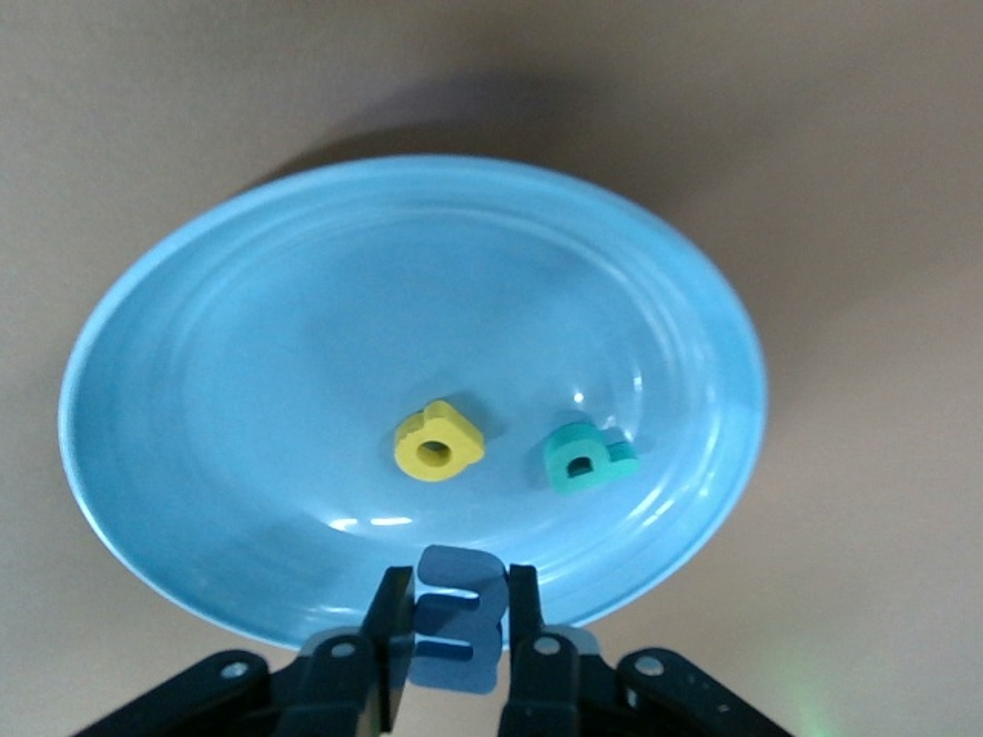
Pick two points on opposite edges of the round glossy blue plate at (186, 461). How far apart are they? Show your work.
True size ≈ 18.3 cm
Edges: (59, 428), (761, 368)
Size in the image = √((761 − 59)² + (428 − 368)²) = 705 px
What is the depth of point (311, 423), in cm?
18.4
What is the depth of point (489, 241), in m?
0.154
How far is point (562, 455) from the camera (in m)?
0.197
